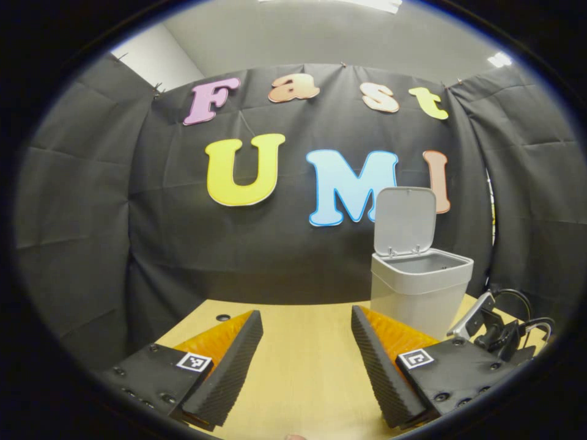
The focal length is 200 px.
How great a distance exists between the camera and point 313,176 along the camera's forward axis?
2.447 feet

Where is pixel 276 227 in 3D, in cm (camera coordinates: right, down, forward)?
(-6.5, 3.0, 75.0)

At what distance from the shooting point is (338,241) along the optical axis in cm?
74.8

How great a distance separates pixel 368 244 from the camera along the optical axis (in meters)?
0.747

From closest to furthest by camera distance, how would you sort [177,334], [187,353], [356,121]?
[187,353] → [177,334] → [356,121]

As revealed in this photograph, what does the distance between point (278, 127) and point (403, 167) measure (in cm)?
56.3

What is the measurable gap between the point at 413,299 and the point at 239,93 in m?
1.077

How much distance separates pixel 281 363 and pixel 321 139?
0.890 metres

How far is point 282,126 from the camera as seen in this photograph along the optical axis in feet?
2.433

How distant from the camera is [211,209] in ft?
2.462

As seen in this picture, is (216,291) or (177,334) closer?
(177,334)

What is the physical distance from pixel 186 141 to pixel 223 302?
2.769 ft

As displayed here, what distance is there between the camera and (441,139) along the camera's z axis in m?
0.707

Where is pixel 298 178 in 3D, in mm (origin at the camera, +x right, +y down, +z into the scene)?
(19, -185, 744)

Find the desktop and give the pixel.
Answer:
(305, 378)

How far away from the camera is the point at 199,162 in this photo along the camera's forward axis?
2.431 feet

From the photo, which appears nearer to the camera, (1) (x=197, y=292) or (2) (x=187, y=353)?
(2) (x=187, y=353)

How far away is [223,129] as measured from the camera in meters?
0.738
